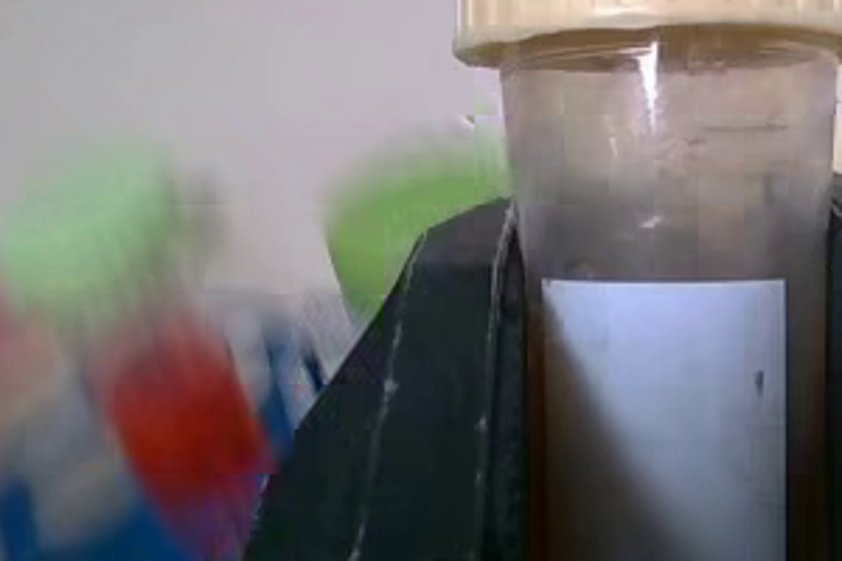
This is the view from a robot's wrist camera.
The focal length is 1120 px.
Prompt: If a scanner read this picture from top to bottom, which of the cream-capped brown tube or the green cap @ (99, 228) would get scanned first?
1: the green cap
2: the cream-capped brown tube
Response: 2

Prompt: With a depth crop keeping only points farther than some threshold, which of the green cap @ (99, 228) or the cream-capped brown tube could be kept while the other is removed?
1: the green cap
2: the cream-capped brown tube
Response: 1

Prompt: If rows were numbered upward starting from the bottom edge, which of the green cap @ (99, 228) or the cream-capped brown tube would be in a higher-numbered row?
1: the cream-capped brown tube
2: the green cap
Response: 1

Prompt: Swiping on a touchscreen showing this image from the green cap @ (99, 228) straight over to the cream-capped brown tube, would the swipe go left or right?
1: left
2: right
Response: 2

Prompt: Is the cream-capped brown tube farther from the right or left edge of the photo?
1: right
2: left
Response: 2

Prompt: Is the claim 'the green cap @ (99, 228) is nearer the camera than the cream-capped brown tube' true?
1: yes
2: no
Response: 2

